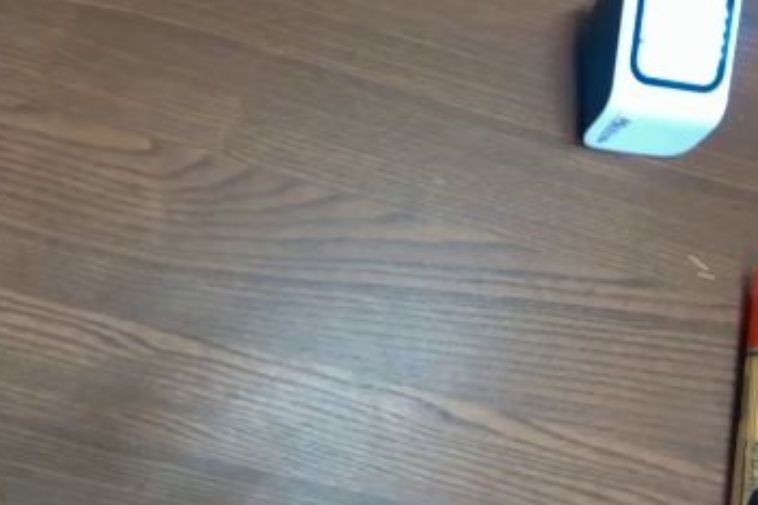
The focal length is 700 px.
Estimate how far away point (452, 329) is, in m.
0.478
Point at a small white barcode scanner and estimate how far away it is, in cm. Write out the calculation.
Position in the image: (657, 44)
Opposite edges: (579, 41), (731, 63)
Size in pixels = √((731 - 579)² + (63 - 41)²) = 154 px
Real size ≈ 10.8 cm
Depth = focal length · real size / size in pixels = 700 · 10.8 / 154 = 49.1 cm
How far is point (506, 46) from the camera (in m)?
0.538
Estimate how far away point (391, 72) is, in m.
0.514
